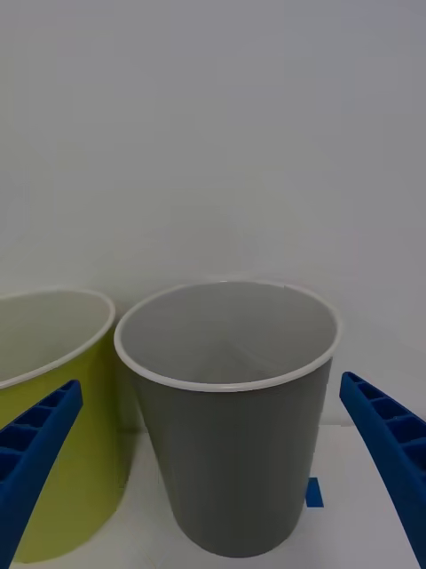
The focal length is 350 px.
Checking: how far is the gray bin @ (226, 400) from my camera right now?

9.5 inches.

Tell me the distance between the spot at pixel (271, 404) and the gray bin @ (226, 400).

1.3 inches.

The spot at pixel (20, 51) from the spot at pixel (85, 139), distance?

3.9 inches.

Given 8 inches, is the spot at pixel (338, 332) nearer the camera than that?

No.

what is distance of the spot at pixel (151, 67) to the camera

13.6 inches.

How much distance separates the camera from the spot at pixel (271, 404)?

9.8 inches.

